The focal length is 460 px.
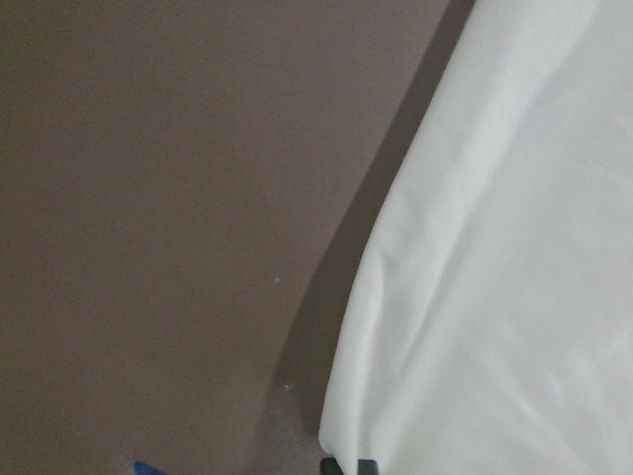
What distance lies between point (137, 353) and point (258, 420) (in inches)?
2.00

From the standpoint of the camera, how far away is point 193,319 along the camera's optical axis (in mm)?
170

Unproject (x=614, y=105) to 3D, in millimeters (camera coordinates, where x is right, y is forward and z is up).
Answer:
(117, 180, 53)

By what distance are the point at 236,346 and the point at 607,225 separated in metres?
0.151

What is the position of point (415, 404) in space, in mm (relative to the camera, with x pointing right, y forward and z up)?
(37, 171, -61)

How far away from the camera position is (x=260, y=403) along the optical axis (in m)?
0.172

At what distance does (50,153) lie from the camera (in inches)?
6.45

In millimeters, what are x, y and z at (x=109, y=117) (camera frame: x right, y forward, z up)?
(-75, 165, 44)

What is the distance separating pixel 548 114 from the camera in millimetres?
179

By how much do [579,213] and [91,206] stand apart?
184 millimetres

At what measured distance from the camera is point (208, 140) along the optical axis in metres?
0.169

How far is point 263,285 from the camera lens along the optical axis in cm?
17.2

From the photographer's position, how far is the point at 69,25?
16.3 centimetres

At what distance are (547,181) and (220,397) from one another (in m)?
0.150

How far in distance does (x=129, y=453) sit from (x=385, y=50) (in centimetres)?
17.7

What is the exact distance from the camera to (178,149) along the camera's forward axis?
168 mm

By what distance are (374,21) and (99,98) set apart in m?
0.105

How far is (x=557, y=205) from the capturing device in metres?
0.178
